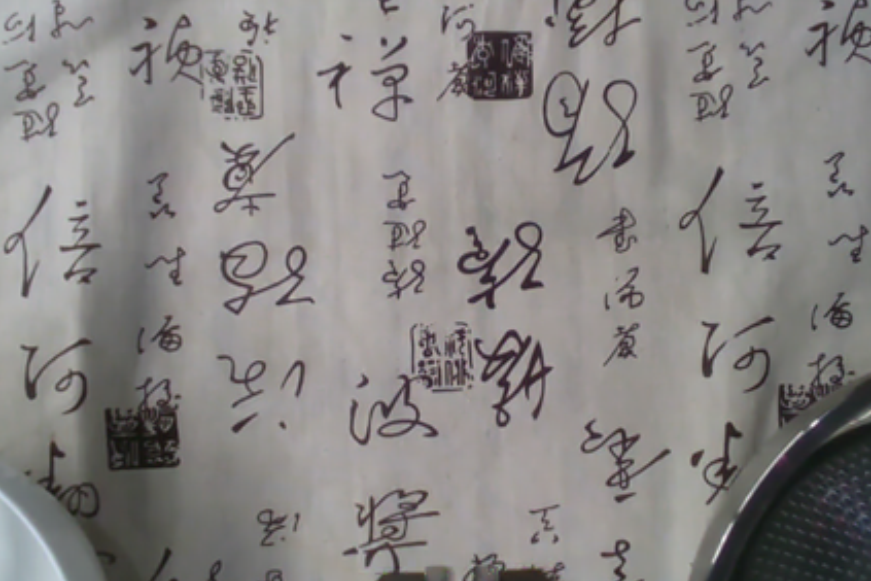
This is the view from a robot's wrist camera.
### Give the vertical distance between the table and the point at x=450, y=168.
0.0 cm

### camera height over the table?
42.5 cm

